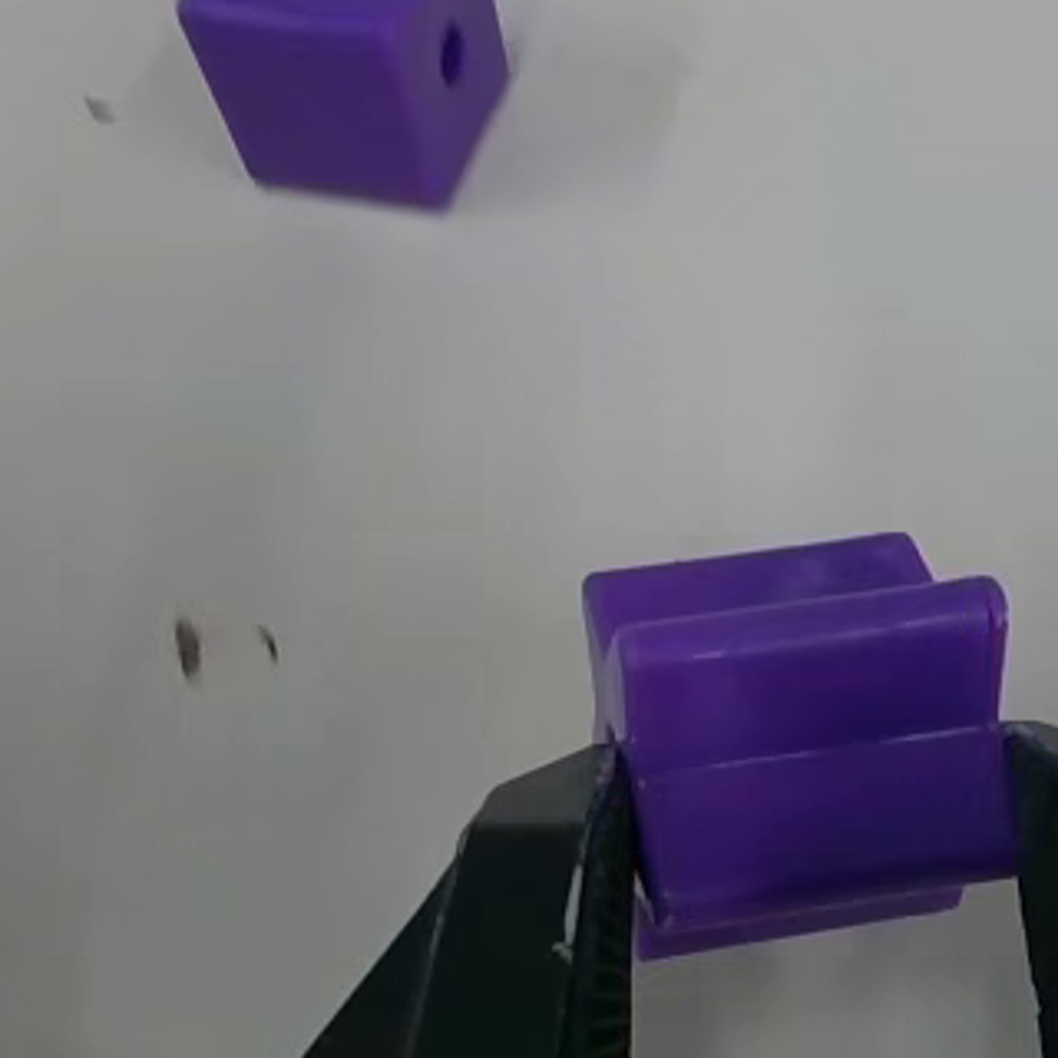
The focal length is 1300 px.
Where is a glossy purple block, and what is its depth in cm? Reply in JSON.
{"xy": [801, 699], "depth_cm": 9.5}
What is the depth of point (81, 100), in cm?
19.4
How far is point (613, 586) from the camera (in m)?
0.111
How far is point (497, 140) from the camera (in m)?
0.185
